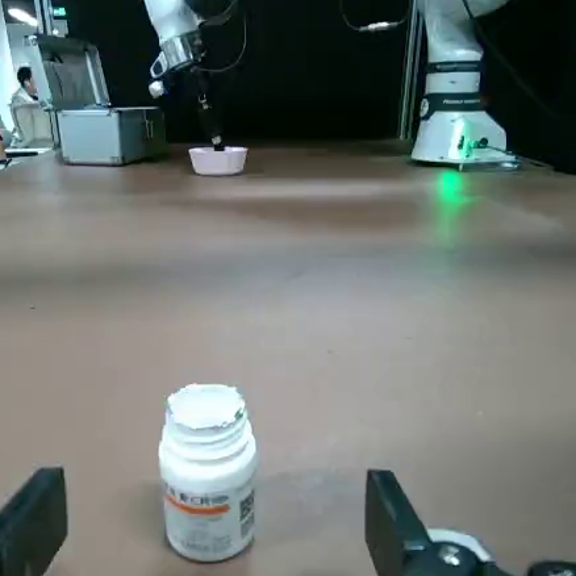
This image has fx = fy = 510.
To pick up the vitamin box, how wide is it across, in metres?

About 0.031 m.

Along its longest axis, how long is the vitamin box, in metres?

About 0.062 m, I think.

What's the distance to the vitamin box from the camera position, in metres?

The camera is 0.164 m from the vitamin box.

